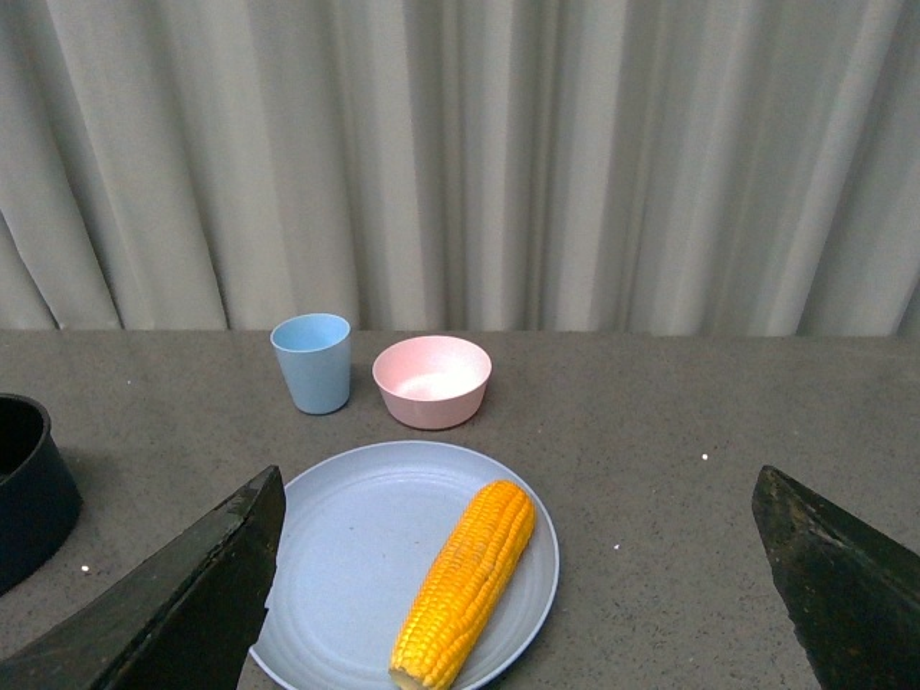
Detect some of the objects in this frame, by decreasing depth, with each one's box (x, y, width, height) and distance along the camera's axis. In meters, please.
pink bowl: [372, 335, 120, 95], 0.628 m
gray curtain: [0, 0, 920, 335], 0.624 m
light blue cup: [270, 313, 81, 101], 0.538 m
light blue plate: [250, 441, 309, 249], 0.449 m
black pot: [0, 394, 82, 200], 0.423 m
yellow corn cob: [390, 480, 146, 210], 0.341 m

